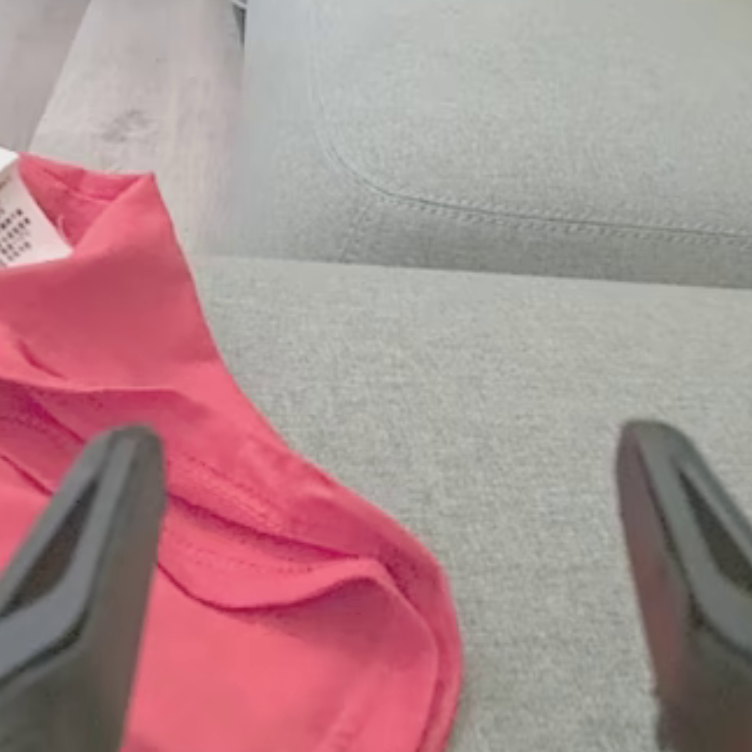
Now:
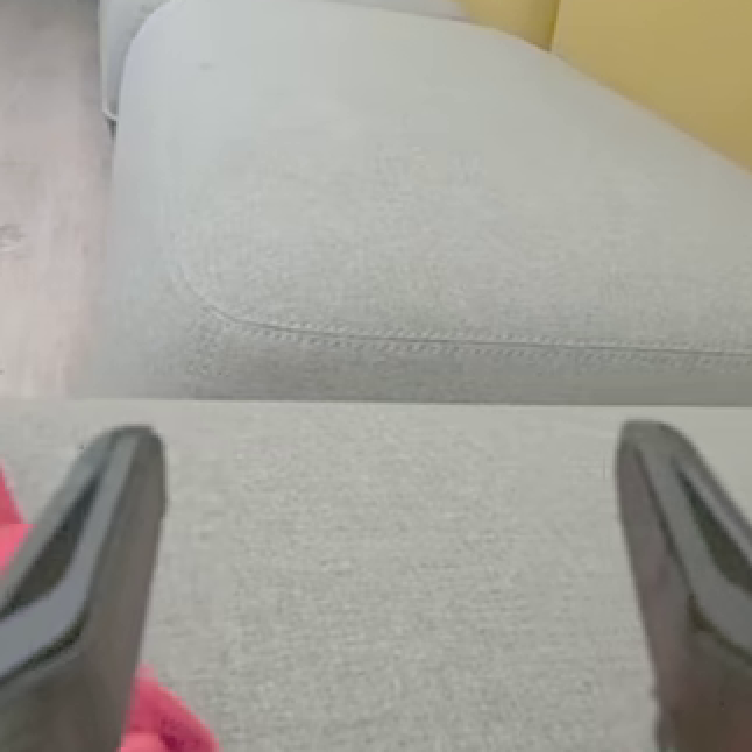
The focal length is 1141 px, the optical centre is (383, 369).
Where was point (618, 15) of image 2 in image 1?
out of view
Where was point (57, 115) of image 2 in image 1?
[181, 2]
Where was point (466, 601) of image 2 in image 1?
hidden
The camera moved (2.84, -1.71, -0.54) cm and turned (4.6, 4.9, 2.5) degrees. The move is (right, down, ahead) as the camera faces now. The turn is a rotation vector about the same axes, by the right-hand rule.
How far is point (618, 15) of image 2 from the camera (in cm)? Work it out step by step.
In image 1: out of view, so can't triangulate
Depth by eye ≈ 146.1 cm
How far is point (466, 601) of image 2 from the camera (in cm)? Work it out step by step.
In image 1: hidden, so can't triangulate
Depth by eye ≈ 31.2 cm
